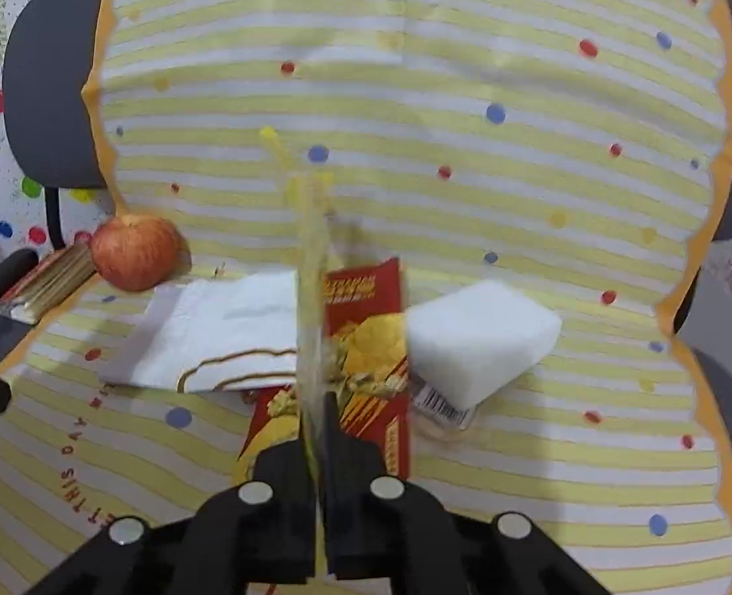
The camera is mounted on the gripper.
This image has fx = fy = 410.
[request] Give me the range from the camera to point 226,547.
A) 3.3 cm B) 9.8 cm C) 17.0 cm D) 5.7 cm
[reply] D)
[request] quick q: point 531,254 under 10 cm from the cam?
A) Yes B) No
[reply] B)
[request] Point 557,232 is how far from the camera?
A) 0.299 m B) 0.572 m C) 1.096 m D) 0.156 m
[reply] A)
